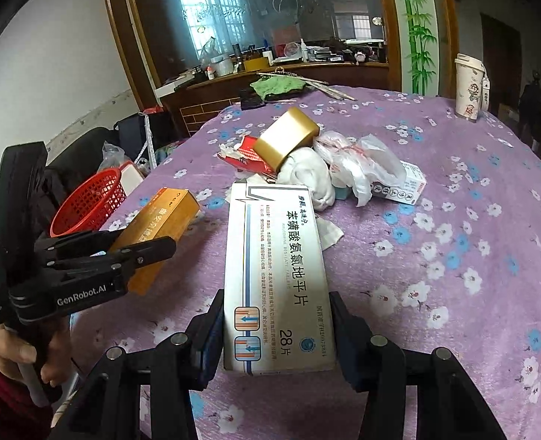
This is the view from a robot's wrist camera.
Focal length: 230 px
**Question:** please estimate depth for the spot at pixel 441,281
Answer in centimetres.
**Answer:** 15.0 cm or so.

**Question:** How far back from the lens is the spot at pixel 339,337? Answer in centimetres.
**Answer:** Looks like 8.3 cm.

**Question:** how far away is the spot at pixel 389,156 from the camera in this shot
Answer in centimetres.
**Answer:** I'd estimate 15.8 cm.

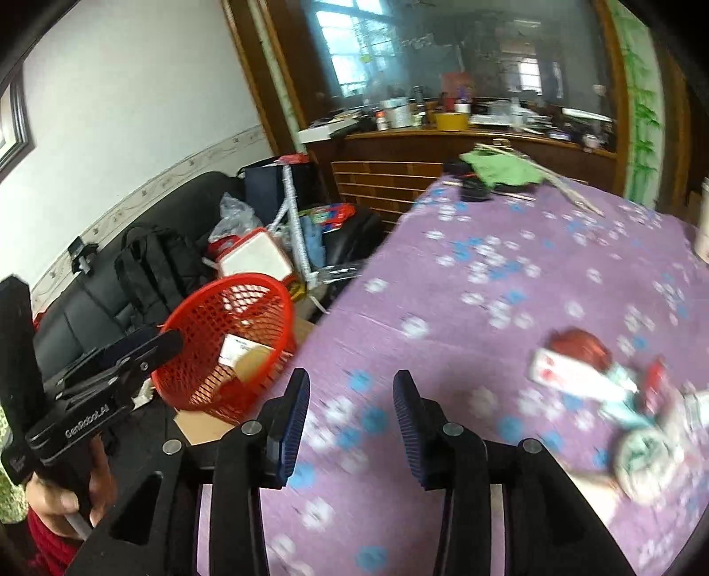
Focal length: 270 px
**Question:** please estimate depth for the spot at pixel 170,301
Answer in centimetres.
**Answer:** 70.8 cm or so.

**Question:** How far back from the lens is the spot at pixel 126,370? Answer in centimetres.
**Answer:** Looks like 11.9 cm.

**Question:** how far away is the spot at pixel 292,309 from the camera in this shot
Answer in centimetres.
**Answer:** I'd estimate 29.8 cm.

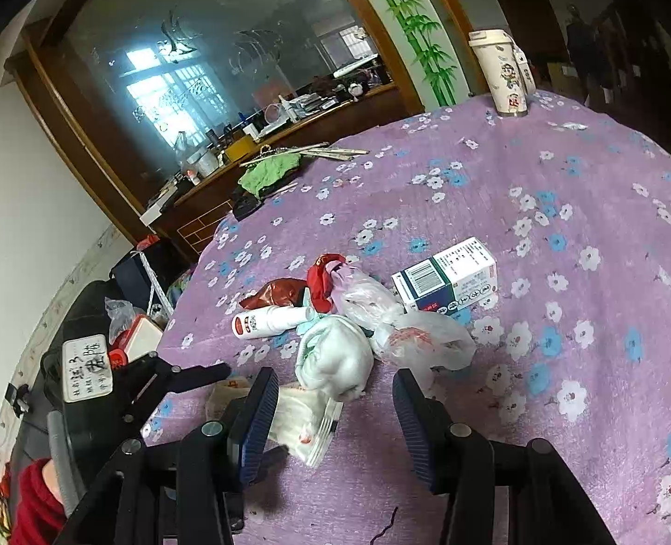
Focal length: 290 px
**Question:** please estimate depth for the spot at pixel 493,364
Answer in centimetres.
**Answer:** 16.3 cm or so.

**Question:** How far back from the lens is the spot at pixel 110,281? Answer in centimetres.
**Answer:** Looks like 108.2 cm.

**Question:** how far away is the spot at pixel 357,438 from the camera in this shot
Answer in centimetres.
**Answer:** I'd estimate 17.2 cm.

